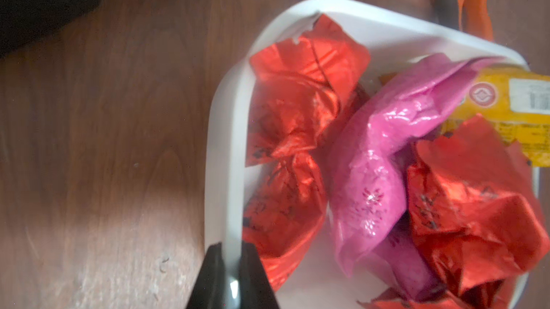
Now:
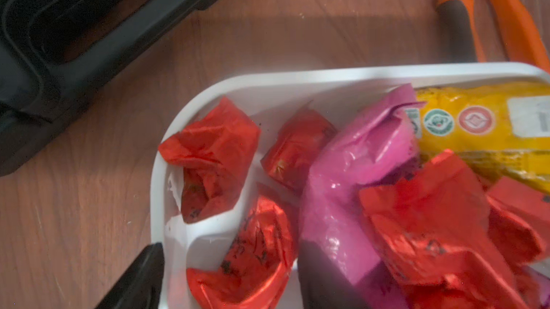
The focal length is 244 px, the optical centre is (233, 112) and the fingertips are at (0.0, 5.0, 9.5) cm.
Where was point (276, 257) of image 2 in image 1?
[314, 210]
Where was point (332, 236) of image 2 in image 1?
[380, 186]
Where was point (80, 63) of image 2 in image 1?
out of view
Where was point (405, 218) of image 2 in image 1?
[456, 169]
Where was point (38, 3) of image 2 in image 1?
out of view
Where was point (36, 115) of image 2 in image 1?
out of view
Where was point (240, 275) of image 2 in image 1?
[265, 230]
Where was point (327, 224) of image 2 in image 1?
[377, 175]
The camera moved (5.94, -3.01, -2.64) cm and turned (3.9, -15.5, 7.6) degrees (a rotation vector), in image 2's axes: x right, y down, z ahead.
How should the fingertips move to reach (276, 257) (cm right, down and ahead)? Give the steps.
Same point in image 1: (314, 210)
Lens distortion: small
Corrected for the turn = (314, 210) rotated by (-3.9, 15.5, -7.6) degrees = (418, 228)
Disparity in x = 418 - 276 = 142 px
Pixels from centre = 418 - 233 = 185 px
Depth = (focal length · move right - pixels from centre · move ahead) / disparity = (244 · 5.94 - 185 · (-2.64)) / 142 = (1449.36 - (-488.4)) / 142 = 1937.76 / 142 = 13.6 cm
Right of the camera ≈ 2.4 cm
Down from the camera ≈ 7.6 cm
From the fingertips = (right, down, depth) - fingertips = (2.4, 7.6, 13.6) - (0.0, 5.0, 9.5) = (2.4, 2.6, 4.1) cm
Between the fingers? no
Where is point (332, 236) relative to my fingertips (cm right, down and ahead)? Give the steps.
Same point in image 1: (380, 186)
Lens distortion: small
Corrected for the turn = (380, 186) rotated by (-3.9, 15.5, -7.6) degrees = (510, 195)
Disparity in x = 510 - 332 = 178 px
Pixels from centre = 510 - 233 = 277 px
Depth = (focal length · move right - pixels from centre · move ahead) / disparity = (244 · 5.94 - 277 · (-2.64)) / 178 = (1449.36 - (-731.28)) / 178 = 2180.64 / 178 = 12.3 cm
Right of the camera ≈ 5.0 cm
Down from the camera ≈ 5.8 cm
From the fingertips = (right, down, depth) - fingertips = (5.0, 5.8, 12.3) - (0.0, 5.0, 9.5) = (5.0, 0.8, 2.8) cm
Between the fingers? no
